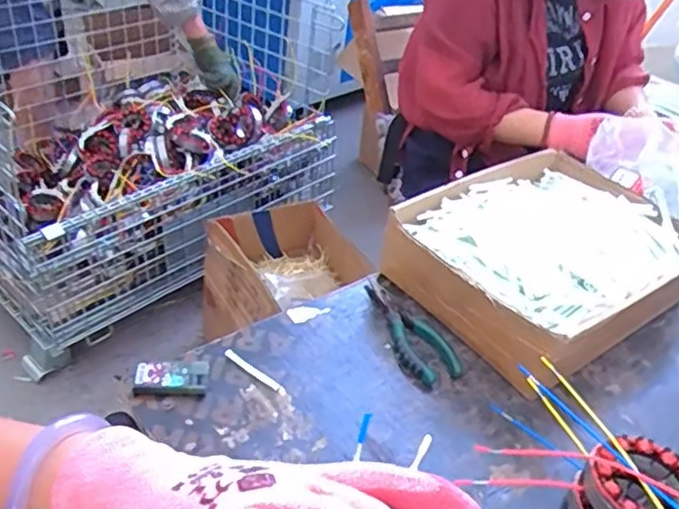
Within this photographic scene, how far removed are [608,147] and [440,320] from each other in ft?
1.170

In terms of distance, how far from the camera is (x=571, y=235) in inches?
29.06

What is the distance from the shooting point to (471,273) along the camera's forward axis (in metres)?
0.667

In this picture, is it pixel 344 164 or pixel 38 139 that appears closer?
pixel 38 139

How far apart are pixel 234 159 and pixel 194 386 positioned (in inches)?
33.29

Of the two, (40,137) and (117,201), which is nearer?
(117,201)

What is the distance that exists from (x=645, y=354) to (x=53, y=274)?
0.990 meters

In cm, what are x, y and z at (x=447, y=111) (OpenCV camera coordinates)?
(18.5, -24.6, 110.4)

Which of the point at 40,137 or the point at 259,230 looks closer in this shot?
the point at 259,230

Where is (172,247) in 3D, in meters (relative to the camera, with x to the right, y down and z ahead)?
(-0.354, -0.014, 1.323)

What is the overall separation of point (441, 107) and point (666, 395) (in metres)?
0.609

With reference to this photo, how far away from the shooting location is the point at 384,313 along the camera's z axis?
70.7 cm

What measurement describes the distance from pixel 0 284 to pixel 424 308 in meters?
0.992

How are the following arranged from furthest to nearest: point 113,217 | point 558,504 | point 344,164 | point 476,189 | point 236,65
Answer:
point 344,164
point 236,65
point 113,217
point 476,189
point 558,504

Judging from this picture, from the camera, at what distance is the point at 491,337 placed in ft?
2.153

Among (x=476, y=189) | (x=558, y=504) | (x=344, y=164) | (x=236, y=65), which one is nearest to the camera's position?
(x=558, y=504)

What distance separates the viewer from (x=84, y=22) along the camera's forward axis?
1.748 meters

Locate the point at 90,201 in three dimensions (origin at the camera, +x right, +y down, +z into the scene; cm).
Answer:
(-52.3, -11.1, 130.8)

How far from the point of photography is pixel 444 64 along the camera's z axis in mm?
1057

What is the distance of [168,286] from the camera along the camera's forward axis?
1355 mm

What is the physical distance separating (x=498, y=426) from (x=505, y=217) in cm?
25.2

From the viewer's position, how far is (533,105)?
108.8 cm

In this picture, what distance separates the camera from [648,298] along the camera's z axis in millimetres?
663
